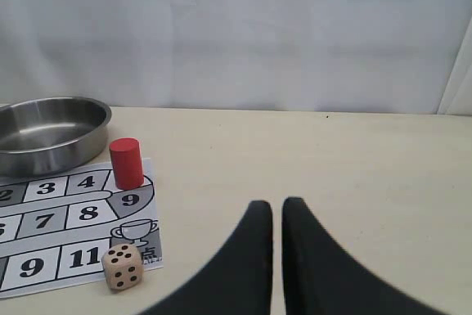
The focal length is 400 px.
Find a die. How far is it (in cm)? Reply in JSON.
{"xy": [123, 267], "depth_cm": 35.1}
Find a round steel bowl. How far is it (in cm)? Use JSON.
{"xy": [49, 130], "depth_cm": 62.7}
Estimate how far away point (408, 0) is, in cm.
63.4
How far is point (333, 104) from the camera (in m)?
0.72
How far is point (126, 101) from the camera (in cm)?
72.3
